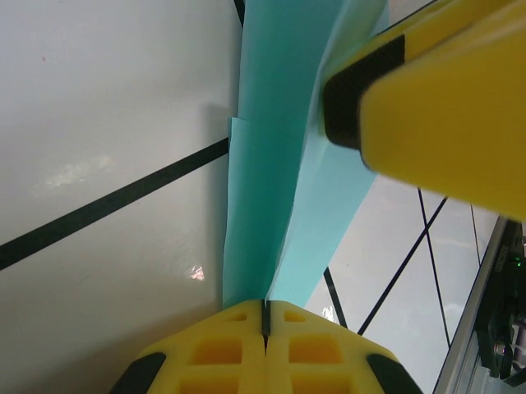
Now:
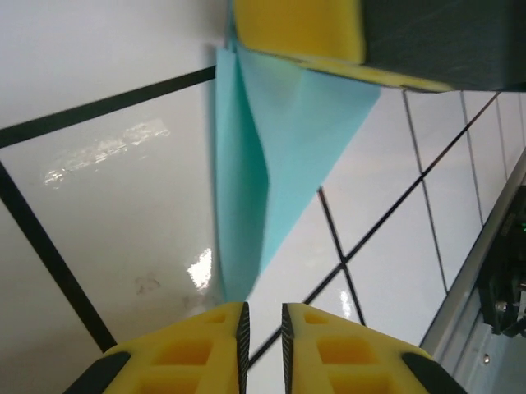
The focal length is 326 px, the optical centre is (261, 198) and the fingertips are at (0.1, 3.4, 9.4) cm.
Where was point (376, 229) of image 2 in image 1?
[388, 291]
